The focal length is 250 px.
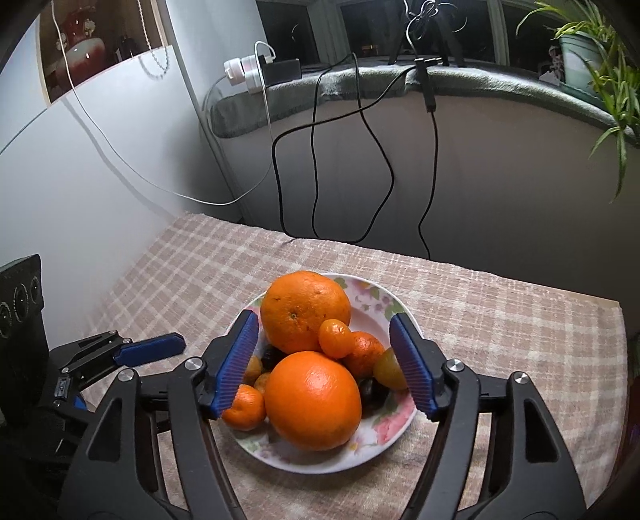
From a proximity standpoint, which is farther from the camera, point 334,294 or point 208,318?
point 208,318

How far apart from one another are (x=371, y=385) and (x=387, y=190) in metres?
0.307

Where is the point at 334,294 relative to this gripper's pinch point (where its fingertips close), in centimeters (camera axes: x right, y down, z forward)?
(0.8, -0.5, 5.7)

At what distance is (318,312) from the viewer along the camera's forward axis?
0.580 ft

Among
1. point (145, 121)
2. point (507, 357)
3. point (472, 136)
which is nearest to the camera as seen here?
point (507, 357)

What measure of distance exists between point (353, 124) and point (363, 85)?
6.7cm

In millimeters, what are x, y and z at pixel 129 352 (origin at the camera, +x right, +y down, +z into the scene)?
(-141, 73, 127)

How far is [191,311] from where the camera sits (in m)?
0.284

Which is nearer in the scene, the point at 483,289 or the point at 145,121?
the point at 483,289

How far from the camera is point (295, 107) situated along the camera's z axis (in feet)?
1.135

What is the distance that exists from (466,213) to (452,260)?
103mm

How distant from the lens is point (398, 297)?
24.1cm

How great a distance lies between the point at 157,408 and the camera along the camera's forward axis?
0.197 feet

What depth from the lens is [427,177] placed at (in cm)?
32.8

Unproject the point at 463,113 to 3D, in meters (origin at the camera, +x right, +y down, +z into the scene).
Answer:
(0.176, -0.174, 0.235)

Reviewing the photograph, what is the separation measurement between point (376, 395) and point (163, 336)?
0.532ft

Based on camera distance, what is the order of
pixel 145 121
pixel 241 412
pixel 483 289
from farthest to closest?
pixel 145 121 → pixel 483 289 → pixel 241 412

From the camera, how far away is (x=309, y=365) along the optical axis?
0.147 metres

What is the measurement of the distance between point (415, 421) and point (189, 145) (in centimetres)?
62.3

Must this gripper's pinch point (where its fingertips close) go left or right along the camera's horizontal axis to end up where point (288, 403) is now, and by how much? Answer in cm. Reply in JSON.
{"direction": "left", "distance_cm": 2.2}

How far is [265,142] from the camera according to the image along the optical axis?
1.415 feet

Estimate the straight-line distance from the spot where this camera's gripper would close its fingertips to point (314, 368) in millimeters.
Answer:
40

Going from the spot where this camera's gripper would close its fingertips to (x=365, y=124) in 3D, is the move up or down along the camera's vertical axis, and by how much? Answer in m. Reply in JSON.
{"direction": "up", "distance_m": 0.217}

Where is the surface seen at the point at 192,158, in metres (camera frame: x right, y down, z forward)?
(-0.304, -0.220, 0.487)

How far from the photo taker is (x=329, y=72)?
29.9cm

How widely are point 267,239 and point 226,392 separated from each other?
293mm

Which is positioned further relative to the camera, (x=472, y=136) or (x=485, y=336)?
(x=472, y=136)
